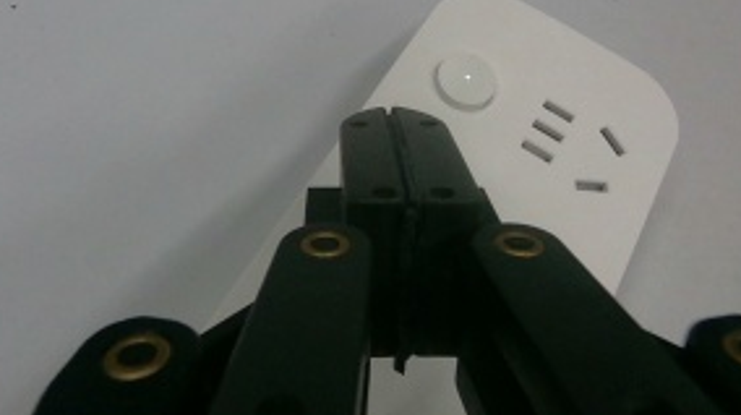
For the round button at x=465, y=82, the width is 1.5 cm.
